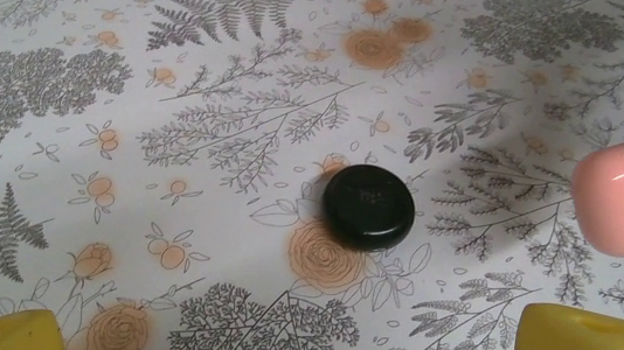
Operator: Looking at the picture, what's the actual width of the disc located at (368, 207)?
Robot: I'd put it at 0.047m.
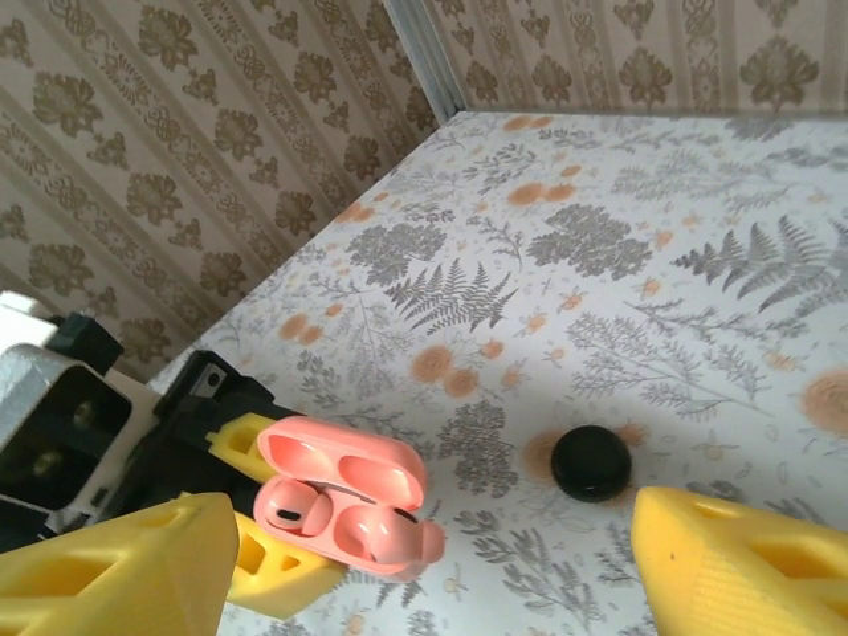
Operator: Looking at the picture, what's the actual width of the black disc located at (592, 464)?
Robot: I'd put it at 0.048m.
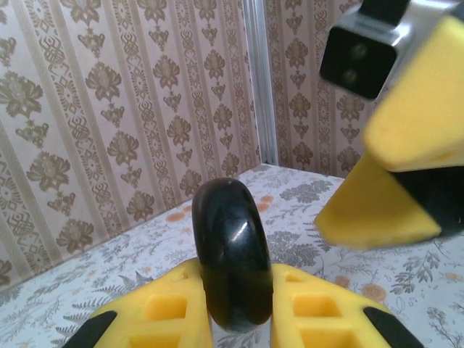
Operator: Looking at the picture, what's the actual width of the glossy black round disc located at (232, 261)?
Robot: I'd put it at 0.018m.
